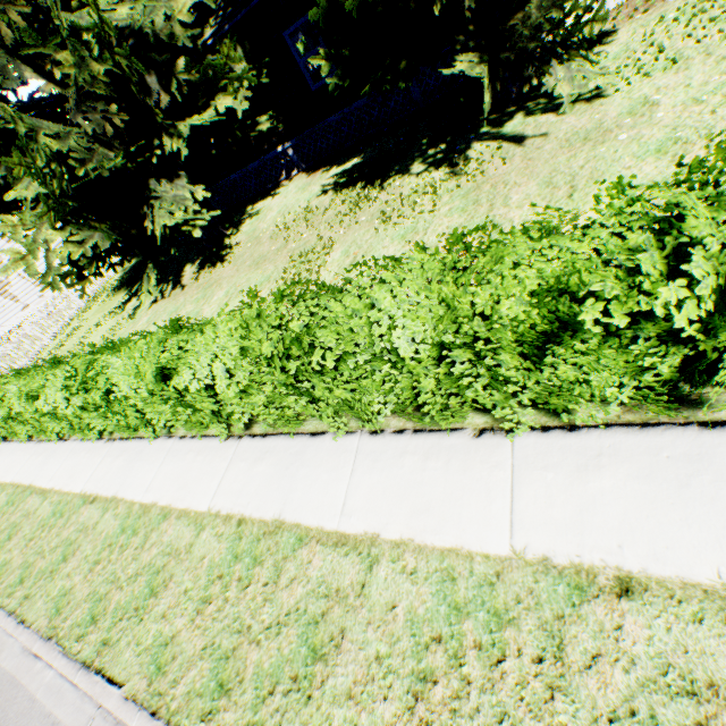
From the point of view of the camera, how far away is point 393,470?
4.00 meters

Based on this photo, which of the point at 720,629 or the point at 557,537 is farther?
the point at 557,537

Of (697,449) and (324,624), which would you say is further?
(324,624)

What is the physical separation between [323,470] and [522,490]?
2280mm

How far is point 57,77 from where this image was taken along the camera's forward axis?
8.31 meters

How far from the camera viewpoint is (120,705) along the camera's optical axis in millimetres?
3883

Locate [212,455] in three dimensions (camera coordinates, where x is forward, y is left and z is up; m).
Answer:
(5.76, 2.38, -1.47)

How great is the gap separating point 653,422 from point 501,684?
234 centimetres

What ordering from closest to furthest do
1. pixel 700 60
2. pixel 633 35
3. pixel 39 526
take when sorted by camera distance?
pixel 700 60 → pixel 39 526 → pixel 633 35

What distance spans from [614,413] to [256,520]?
160 inches

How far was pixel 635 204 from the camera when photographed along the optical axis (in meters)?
2.43

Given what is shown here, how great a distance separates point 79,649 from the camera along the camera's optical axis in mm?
4641

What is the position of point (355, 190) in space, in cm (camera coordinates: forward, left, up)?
(989, 20, 471)

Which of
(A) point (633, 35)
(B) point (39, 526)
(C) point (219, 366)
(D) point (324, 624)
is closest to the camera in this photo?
(D) point (324, 624)

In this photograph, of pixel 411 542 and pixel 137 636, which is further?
pixel 137 636

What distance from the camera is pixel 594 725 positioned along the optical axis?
2.22m

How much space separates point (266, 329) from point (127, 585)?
420 cm

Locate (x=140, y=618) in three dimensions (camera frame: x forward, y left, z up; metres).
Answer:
(4.46, 2.74, -3.15)

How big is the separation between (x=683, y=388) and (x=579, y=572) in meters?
1.69

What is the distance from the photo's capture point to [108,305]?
16.5m

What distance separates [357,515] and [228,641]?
1810 millimetres

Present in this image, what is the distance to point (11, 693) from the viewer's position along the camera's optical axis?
4.92 m

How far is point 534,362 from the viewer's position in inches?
121
